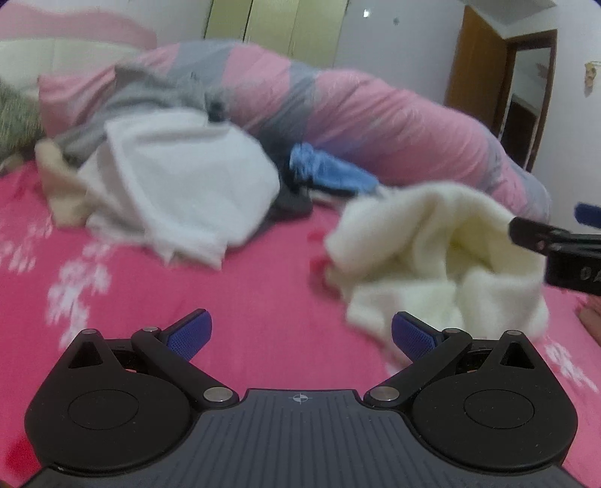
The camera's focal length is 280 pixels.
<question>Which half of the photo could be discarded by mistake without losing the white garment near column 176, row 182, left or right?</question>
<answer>Right.</answer>
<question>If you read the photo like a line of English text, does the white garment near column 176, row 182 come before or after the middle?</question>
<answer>Before.</answer>
